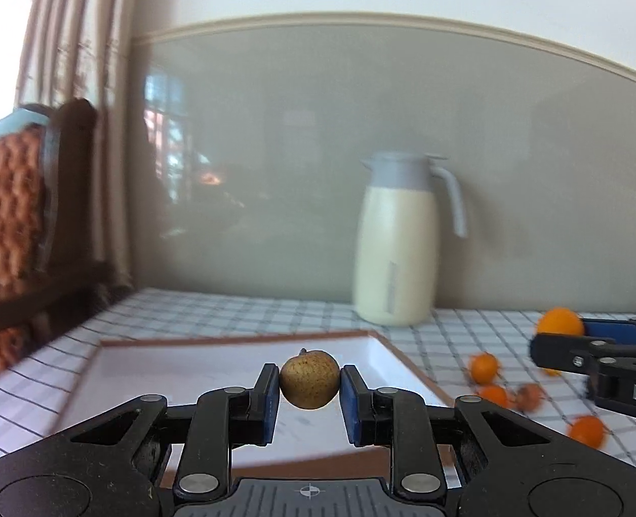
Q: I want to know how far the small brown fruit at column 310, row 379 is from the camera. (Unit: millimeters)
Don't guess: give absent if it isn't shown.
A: 126 millimetres
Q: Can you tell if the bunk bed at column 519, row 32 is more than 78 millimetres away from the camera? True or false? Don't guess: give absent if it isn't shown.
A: absent
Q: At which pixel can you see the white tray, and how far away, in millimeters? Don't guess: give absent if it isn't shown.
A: column 219, row 363, 411 millimetres
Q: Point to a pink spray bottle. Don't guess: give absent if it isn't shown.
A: absent
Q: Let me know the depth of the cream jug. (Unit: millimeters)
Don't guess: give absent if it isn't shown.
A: 565 millimetres
